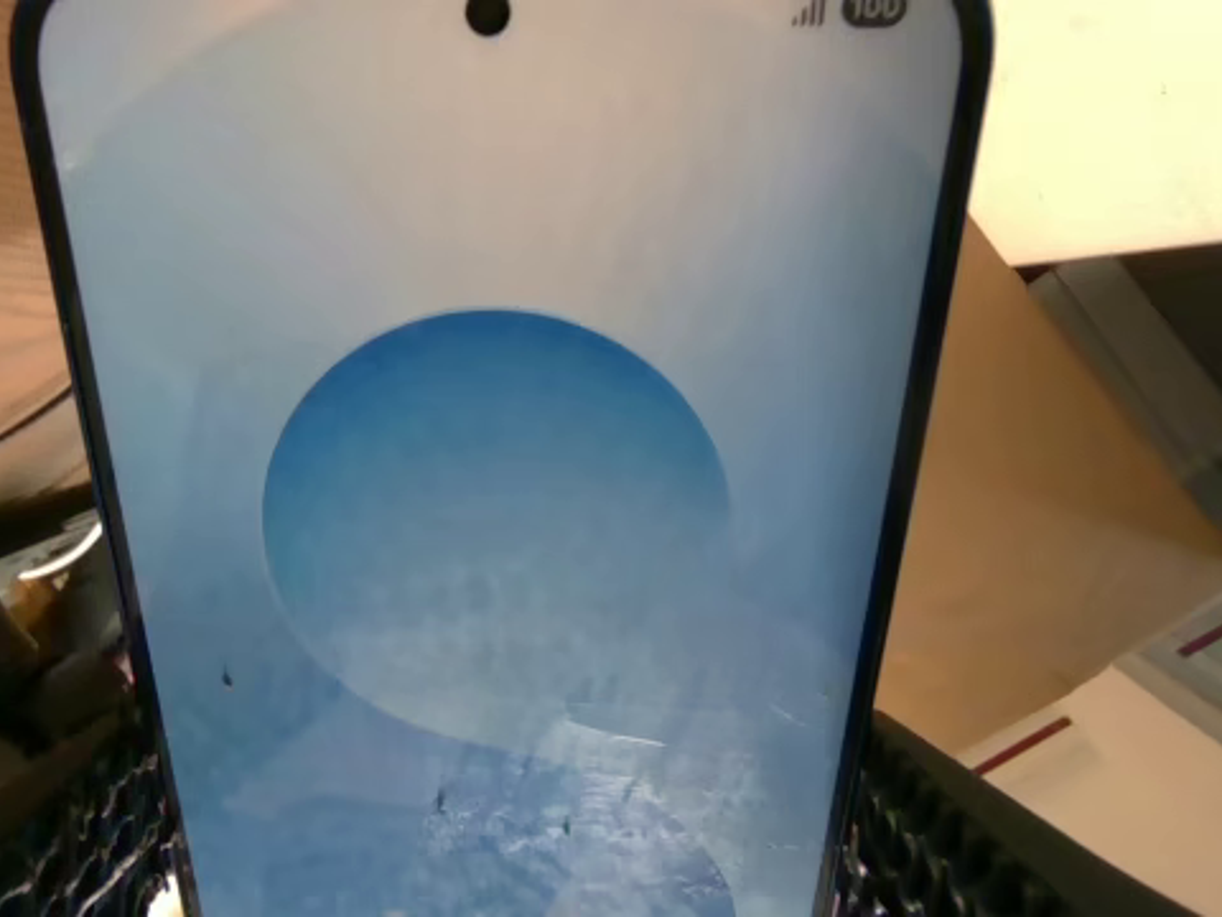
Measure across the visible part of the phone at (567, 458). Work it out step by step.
True size ~ 7.4 cm
Endpoints: (92, 458), (917, 458)
Size in pixels = 917 - 92 = 825 px
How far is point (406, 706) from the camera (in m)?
0.083
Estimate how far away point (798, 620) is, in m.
0.078
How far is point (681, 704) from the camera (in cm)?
8.2
